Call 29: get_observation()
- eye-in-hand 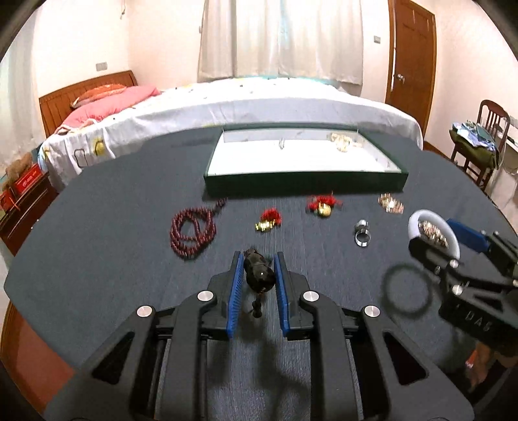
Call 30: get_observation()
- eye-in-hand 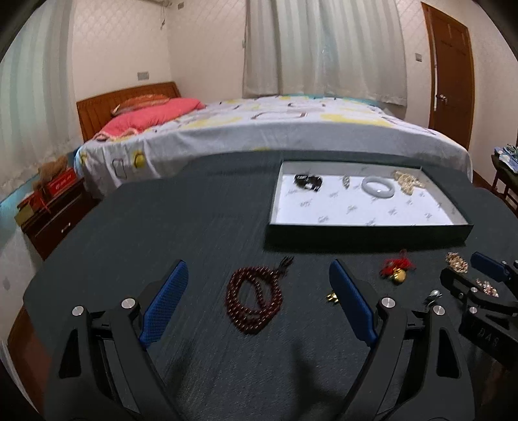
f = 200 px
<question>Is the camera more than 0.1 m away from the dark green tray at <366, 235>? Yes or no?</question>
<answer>Yes.</answer>
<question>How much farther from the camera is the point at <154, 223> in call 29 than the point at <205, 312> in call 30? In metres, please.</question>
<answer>0.065</answer>
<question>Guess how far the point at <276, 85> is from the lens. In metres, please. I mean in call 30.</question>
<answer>1.670</answer>
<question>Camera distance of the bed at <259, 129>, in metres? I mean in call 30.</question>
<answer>0.608</answer>
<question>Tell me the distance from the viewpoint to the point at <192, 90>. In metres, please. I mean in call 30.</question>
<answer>1.870</answer>
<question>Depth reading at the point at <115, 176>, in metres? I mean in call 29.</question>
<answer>0.355</answer>
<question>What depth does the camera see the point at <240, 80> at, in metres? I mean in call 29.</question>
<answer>1.491</answer>
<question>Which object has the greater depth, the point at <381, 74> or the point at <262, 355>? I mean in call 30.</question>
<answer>point at <381, 74></answer>
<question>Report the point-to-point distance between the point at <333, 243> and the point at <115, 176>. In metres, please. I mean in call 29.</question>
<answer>0.439</answer>
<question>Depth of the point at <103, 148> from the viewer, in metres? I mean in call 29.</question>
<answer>0.647</answer>
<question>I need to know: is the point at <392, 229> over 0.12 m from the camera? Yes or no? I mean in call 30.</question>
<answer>Yes.</answer>
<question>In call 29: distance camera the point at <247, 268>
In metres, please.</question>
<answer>0.118</answer>
